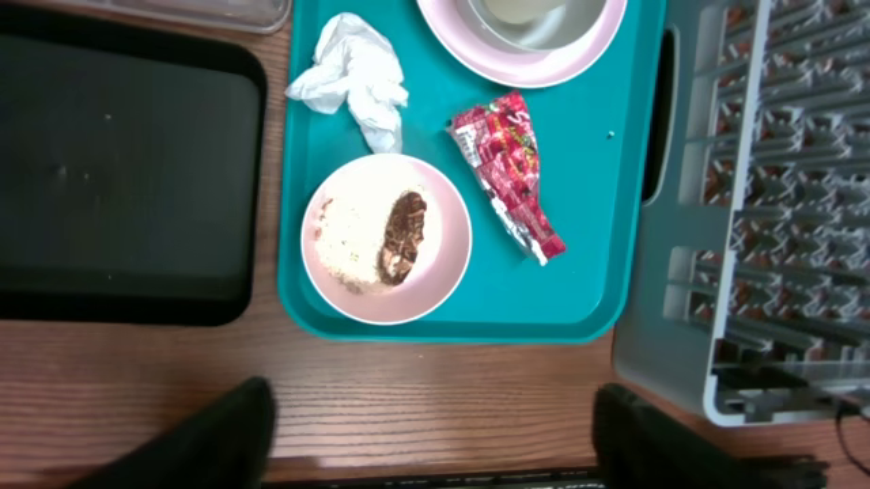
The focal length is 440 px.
1. Along the camera's axes (x right, y down, z forward), how many inches is the tissue from the gripper's fingertips in x, in y, and in z? Make each value positive if it lies on that axis's positive side of the fingertips.
(-2.0, -5.7, 7.5)
